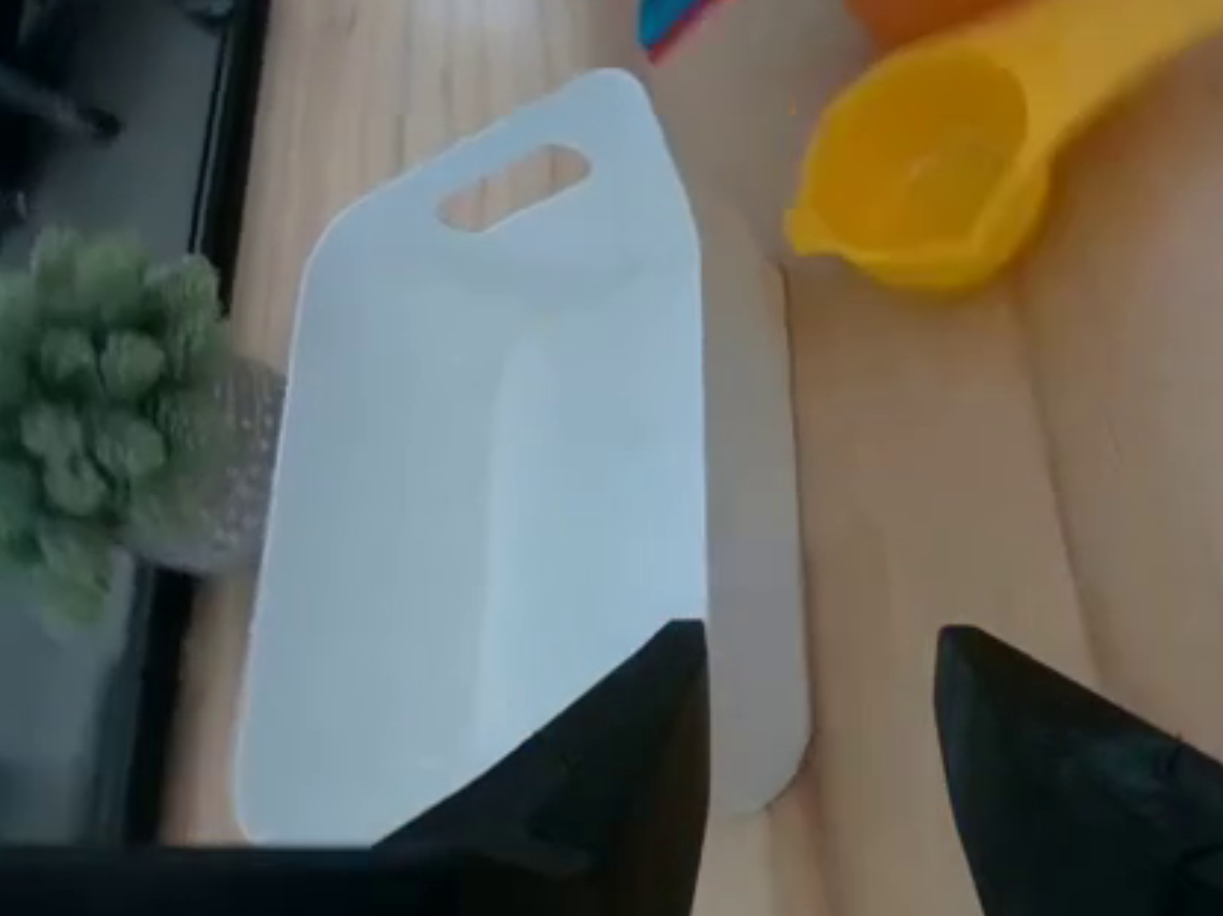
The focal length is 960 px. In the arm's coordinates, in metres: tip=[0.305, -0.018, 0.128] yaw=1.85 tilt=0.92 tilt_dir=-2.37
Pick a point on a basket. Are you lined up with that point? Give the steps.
Basket: at (484, 478)
Going straight down, the gripper lands at: (1110, 806)
Error right in the image ≈ -0.193 m
Error up in the image ≈ 0.123 m
Image right, in the arm's axes = (cos(yaw), sin(yaw)) = (cos(1.85), sin(1.85)) = (-0.276, 0.961)
Image up, in the arm's axes = (-sin(yaw), cos(yaw)) = (-0.961, -0.276)
Move = error right × image right + error up × image up = -0.193 × (-0.276, 0.961) + 0.123 × (-0.961, -0.276) = (-0.065, -0.219) m
Target = tip + move = (0.305, -0.018) + (-0.065, -0.219) = (0.240, -0.237) m
Length of the move = √((-0.065)² + (-0.219)²) = 0.228 m
Lined up (within 0.02 m)? 0.228 ≥ 0.02, so no
